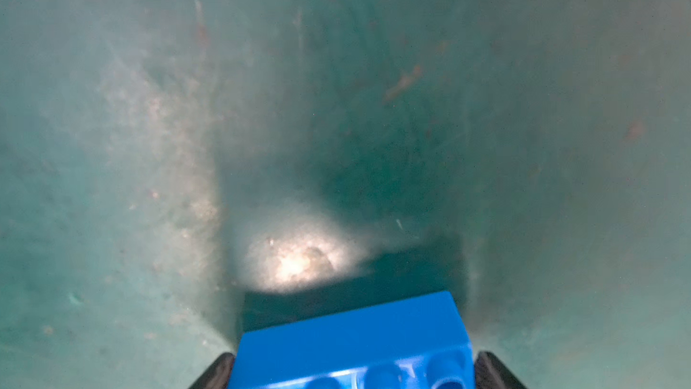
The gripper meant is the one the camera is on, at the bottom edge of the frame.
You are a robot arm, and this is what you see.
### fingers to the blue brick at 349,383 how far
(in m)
0.021 m

